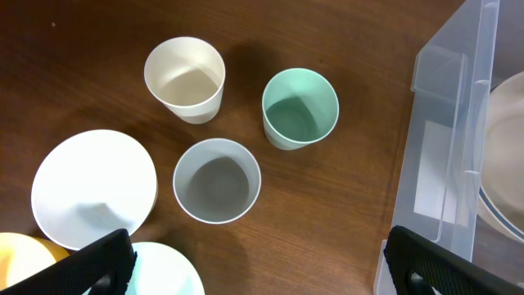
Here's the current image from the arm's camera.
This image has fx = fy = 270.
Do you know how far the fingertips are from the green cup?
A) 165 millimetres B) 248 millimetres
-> B
